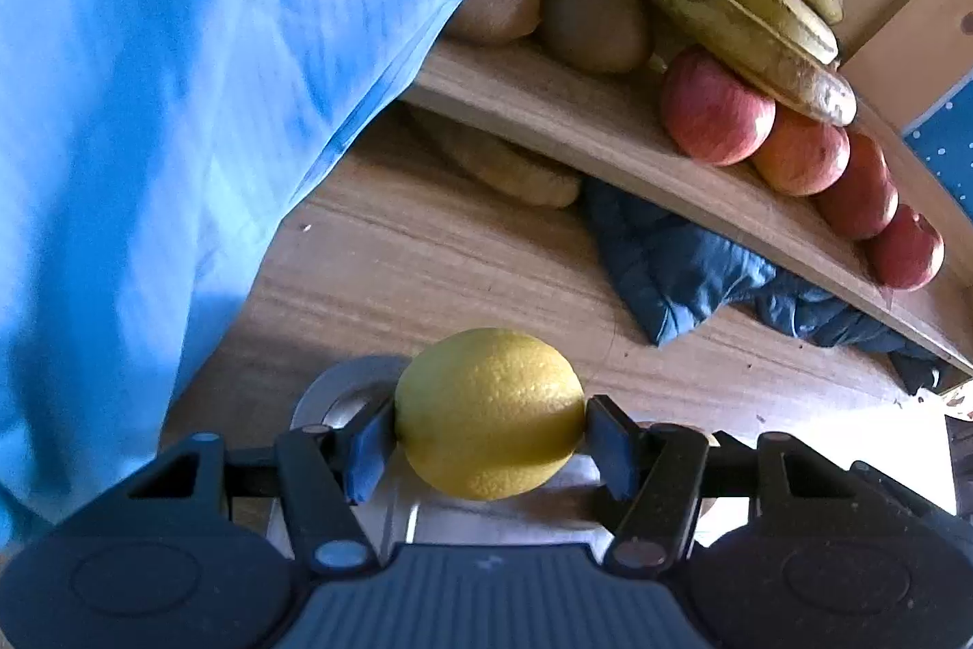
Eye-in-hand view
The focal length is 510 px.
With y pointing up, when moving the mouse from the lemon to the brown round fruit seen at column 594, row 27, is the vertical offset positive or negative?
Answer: positive
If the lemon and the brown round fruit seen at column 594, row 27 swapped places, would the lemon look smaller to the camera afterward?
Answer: yes
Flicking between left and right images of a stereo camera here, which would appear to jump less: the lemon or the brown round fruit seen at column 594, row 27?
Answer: the brown round fruit
